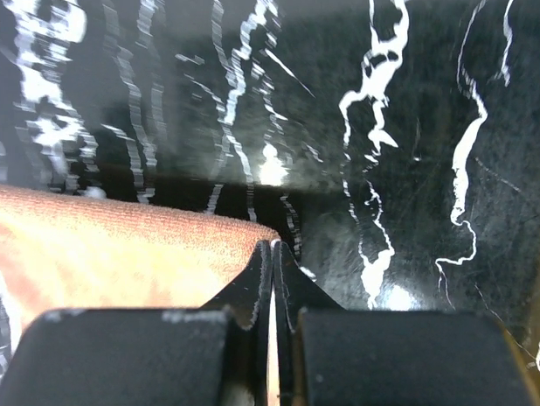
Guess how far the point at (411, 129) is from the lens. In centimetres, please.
15.6 cm

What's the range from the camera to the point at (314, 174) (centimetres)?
17.8 cm

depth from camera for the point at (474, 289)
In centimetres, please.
16.3 cm

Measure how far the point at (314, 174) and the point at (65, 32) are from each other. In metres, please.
0.178 m

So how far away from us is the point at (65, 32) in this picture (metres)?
0.213 m

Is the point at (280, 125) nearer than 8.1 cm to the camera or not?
No

